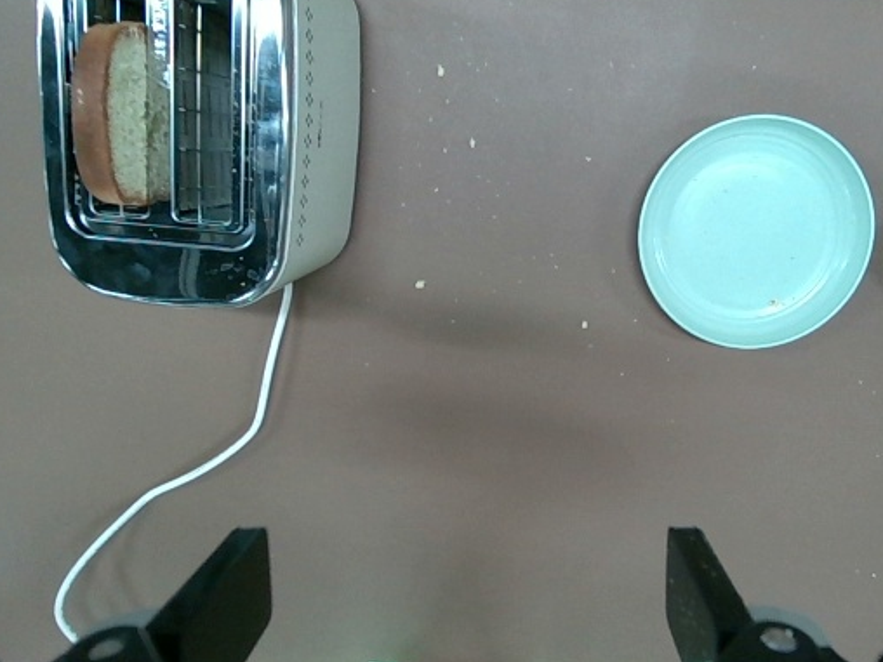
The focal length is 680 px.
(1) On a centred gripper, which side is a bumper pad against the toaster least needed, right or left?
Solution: right
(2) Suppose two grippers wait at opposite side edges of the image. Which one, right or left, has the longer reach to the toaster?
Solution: right
